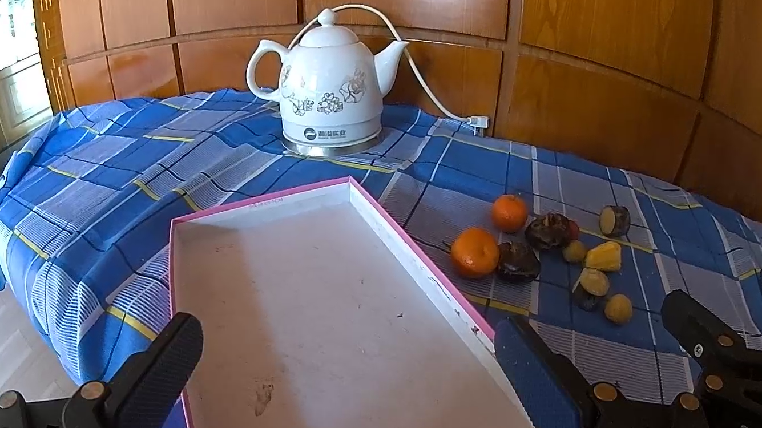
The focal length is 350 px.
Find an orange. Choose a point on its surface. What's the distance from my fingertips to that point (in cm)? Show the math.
Where the fingertips would meet: pixel (347, 303), depth ~ 13.1 cm
Orange: pixel (475, 250), depth ~ 27.1 cm
Ahead = object depth - fingertip depth = 27.1 - 13.1 = 14.0 cm
Right of the fingertips ~ 10.4 cm
Down from the fingertips ~ -0.4 cm
Straight-line distance = sqrt(ahead**2 + right**2 + down**2) = sqrt(14.0**2 + 10.4**2 + (-0.4)**2) = 17.4 cm
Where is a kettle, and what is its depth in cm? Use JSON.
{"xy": [333, 85], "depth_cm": 43.1}
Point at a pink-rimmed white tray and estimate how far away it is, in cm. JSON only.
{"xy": [351, 404], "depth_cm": 19.3}
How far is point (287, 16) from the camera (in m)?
0.608
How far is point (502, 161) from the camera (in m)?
0.471
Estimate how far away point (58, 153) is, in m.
0.574
